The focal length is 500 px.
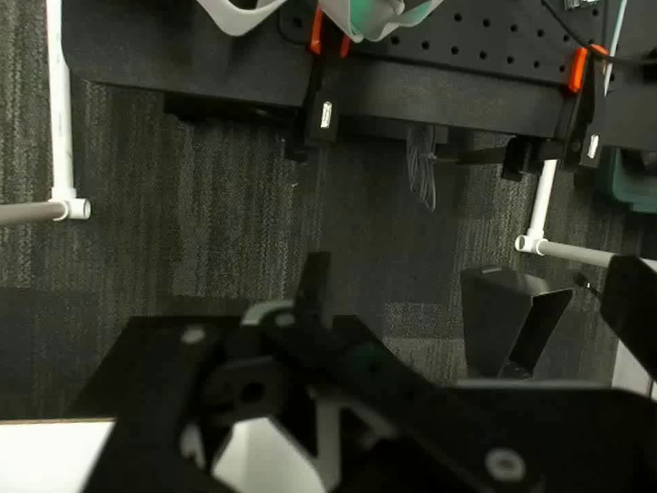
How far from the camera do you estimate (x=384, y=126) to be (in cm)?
110.2

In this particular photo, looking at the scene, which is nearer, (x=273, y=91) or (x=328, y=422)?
(x=328, y=422)

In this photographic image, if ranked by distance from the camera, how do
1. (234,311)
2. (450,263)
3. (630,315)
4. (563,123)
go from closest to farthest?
(630,315) → (563,123) → (234,311) → (450,263)

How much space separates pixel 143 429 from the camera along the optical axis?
8.4 centimetres

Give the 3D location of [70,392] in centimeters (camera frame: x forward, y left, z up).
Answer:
(111.8, 54.4, -31.1)

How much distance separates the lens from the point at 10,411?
1100 millimetres

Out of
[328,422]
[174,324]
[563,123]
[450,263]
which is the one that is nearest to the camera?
[328,422]

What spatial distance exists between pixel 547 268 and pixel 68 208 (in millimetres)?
1139

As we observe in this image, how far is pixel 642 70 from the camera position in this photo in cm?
44.4

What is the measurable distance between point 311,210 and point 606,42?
798 mm

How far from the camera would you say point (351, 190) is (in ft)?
3.864

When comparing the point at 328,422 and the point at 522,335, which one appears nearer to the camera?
the point at 328,422

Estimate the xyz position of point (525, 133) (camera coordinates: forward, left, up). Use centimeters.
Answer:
(43.4, -17.6, 10.1)

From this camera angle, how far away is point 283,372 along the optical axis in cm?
10.9

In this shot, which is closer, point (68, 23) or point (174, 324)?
point (68, 23)

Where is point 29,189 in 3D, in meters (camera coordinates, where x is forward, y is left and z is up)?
(1.052, 0.589, 0.113)

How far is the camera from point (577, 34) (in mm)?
412

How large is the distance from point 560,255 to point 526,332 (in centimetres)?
20.3

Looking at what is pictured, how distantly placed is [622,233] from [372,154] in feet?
2.544

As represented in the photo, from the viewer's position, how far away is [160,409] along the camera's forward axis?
0.088 m

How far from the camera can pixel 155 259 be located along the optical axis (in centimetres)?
111.6

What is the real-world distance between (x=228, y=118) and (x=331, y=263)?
39.4 cm

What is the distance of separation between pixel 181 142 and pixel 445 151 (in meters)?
0.605
